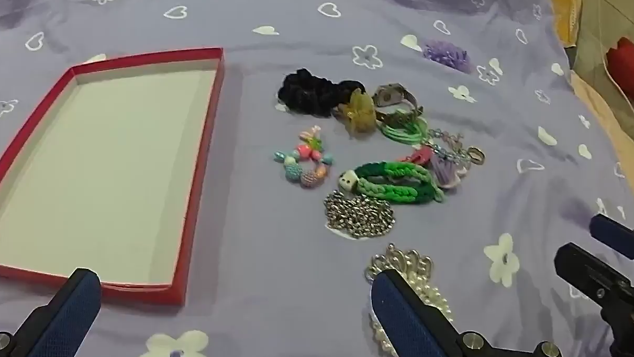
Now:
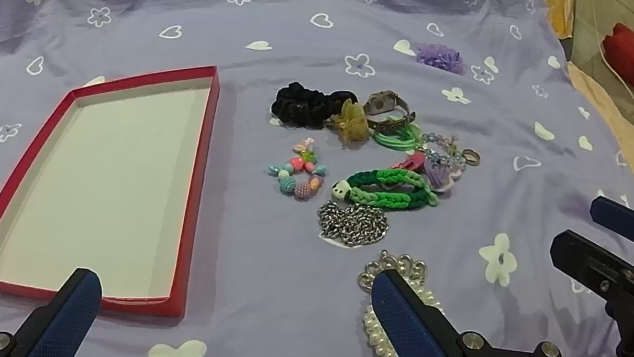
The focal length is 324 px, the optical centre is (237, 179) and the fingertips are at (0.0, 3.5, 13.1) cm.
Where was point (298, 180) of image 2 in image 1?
[305, 168]
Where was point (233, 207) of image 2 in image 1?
[237, 193]
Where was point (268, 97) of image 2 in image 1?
[275, 82]
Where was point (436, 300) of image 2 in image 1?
[442, 296]
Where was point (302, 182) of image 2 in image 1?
[308, 170]
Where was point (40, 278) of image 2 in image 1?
[31, 260]
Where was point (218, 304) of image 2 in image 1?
[221, 293]
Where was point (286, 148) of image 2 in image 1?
[292, 135]
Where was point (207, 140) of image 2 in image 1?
[211, 123]
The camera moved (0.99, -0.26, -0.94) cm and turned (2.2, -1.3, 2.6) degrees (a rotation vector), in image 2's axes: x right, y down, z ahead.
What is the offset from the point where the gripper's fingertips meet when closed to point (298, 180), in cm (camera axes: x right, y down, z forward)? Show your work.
Match in image 1: (305, 168)
Lens distortion: small
Corrected for the turn = (305, 168) rotated by (-2.2, 1.3, -2.6) degrees = (312, 177)
Parallax in x = 312 - 298 = 14 px
Pixels from centre = 312 - 237 = 75 px
Depth = (focal length * move right - pixels from centre * move ahead) / parallax = (324 * 0.99 - 75 * (-0.94)) / 14 = (320.76 - (-70.5)) / 14 = 391.26 / 14 = 27.9 cm
Right of the camera = (x - centre x) * depth / focal length = (298 - 237) * 27.9 / 324 = 5.3 cm
Down from the camera = (y - centre y) * depth / focal length = (180 - 179) * 27.9 / 324 = 0.1 cm
Offset = (right, down, depth) - fingertips = (5.3, 0.1, 27.9) - (0.0, 3.5, 13.1) = (5.3, -3.4, 14.8) cm
Between the fingers? no
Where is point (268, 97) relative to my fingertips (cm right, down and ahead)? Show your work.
Match in image 1: (275, 82)
Lens distortion: small
Corrected for the turn = (275, 82) rotated by (-2.2, 1.3, -2.6) degrees = (278, 93)
Parallax in x = 278 - 268 = 10 px
Pixels from centre = 278 - 237 = 41 px
Depth = (focal length * move right - pixels from centre * move ahead) / parallax = (324 * 0.99 - 41 * (-0.94)) / 10 = (320.76 - (-38.54)) / 10 = 359.3 / 10 = 35.9 cm
Right of the camera: about 3.5 cm
Down from the camera: about -9.3 cm
Offset = (right, down, depth) - fingertips = (3.5, -9.3, 35.9) - (0.0, 3.5, 13.1) = (3.5, -12.8, 22.8) cm
Between the fingers? no
